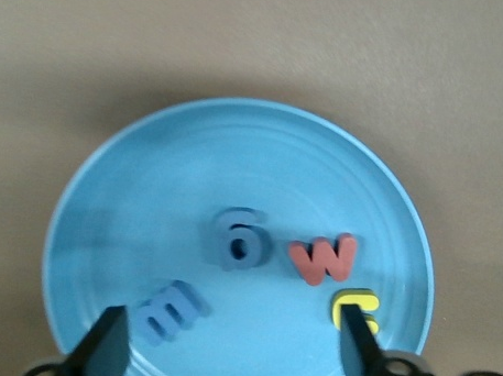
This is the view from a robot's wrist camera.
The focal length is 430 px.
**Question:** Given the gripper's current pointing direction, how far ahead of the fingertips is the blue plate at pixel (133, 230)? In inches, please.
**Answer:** Close to 2.7 inches.

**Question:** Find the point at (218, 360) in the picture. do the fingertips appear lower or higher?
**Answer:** In the picture, the fingertips appear higher than the point at (218, 360).

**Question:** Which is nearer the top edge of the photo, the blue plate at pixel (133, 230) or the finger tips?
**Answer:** The blue plate at pixel (133, 230) is closer to the top edge than the finger tips.

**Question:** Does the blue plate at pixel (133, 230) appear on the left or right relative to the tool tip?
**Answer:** Left!

